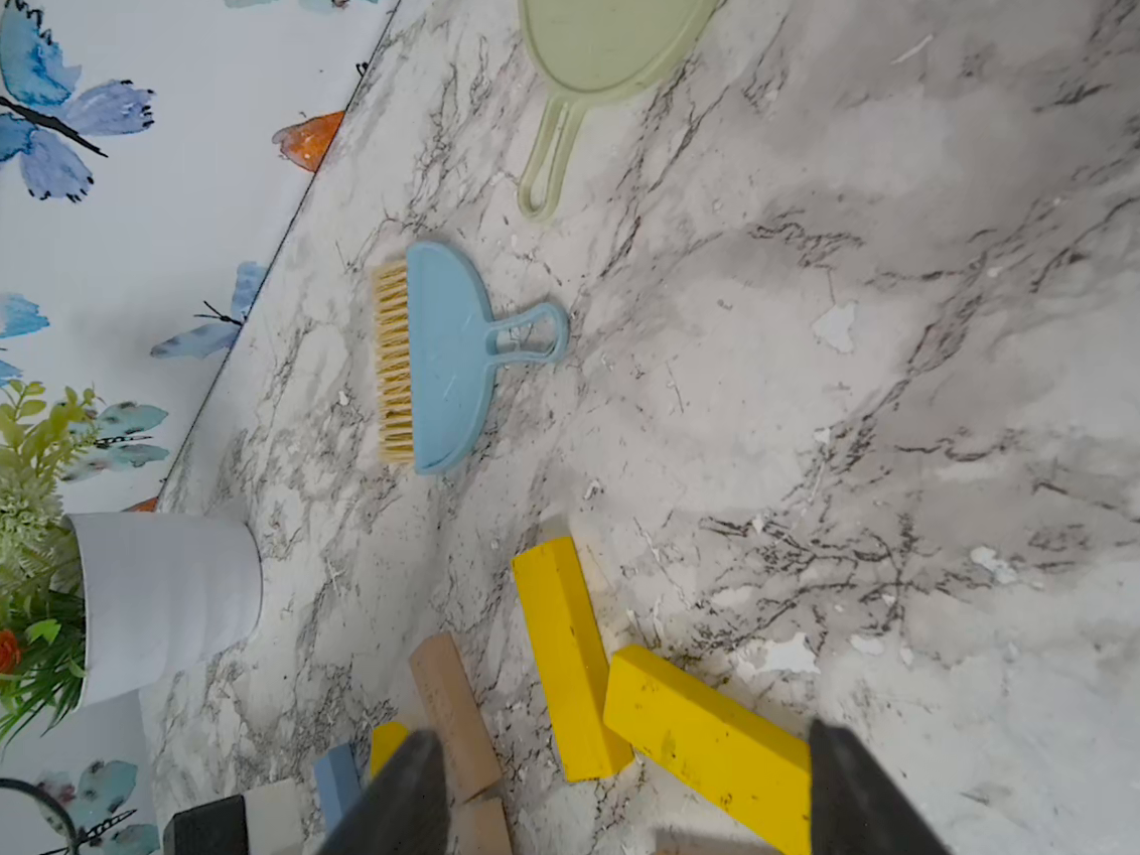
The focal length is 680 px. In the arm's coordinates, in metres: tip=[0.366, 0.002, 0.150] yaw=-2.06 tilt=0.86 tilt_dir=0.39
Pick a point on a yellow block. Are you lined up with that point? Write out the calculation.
Yellow block: pixel (720, 746)
Spot straight below the gripper: (935, 586)
Error right in the picture ≈ -0.068 m
Error up in the picture ≈ -0.061 m
Picture right, in the arm's axes = (cos(yaw), sin(yaw)) = (cos(-2.06), sin(-2.06)) = (-0.470, -0.883)
Picture up, in the arm's axes = (-sin(yaw), cos(yaw)) = (0.883, -0.470)
Move = error right × picture right + error up × picture up = -0.068 × (-0.470, -0.883) + (-0.061) × (0.883, -0.470) = (-0.022, 0.089) m
Target = tip + move = (0.366, 0.002) + (-0.022, 0.089) = (0.344, 0.091) m
Distance to move = √((-0.022)² + 0.089²) = 0.092 m
Lined up (within 0.02 m)? 0.092 ≥ 0.02, so no
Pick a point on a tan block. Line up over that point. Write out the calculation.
Tan block: pixel (445, 691)
Spot straight below the gripper: (935, 586)
Error right in the picture ≈ -0.233 m
Error up in the picture ≈ -0.086 m
Picture right, in the arm's axes = (cos(yaw), sin(yaw)) = (cos(-2.06), sin(-2.06)) = (-0.470, -0.883)
Picture up, in the arm's axes = (-sin(yaw), cos(yaw)) = (0.883, -0.470)
Move = error right × picture right + error up × picture up = -0.233 × (-0.470, -0.883) + (-0.086) × (0.883, -0.470) = (0.034, 0.246) m
Target = tip + move = (0.366, 0.002) + (0.034, 0.246) = (0.400, 0.248) m
Distance to move = √(0.034² + 0.246²) = 0.248 m
Lined up before moving (within 0.02 m)? 0.248 ≥ 0.02, so no
